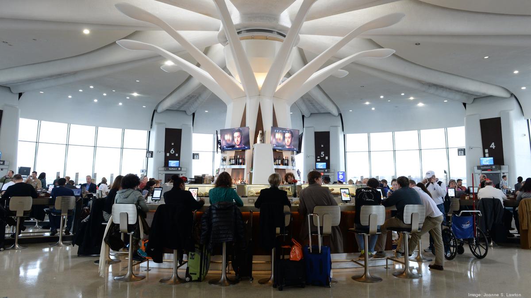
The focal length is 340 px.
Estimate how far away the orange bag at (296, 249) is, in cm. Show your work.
Endpoints: (294, 238), (291, 260)
Physical size ~ 29.4 cm
Size in the image = sqrt((294 - 291)**2 + (260 - 238)**2) = 22 px
Depth = focal length * physical size / size in the image = 340 * 29.4 / 22 = 454.4 cm
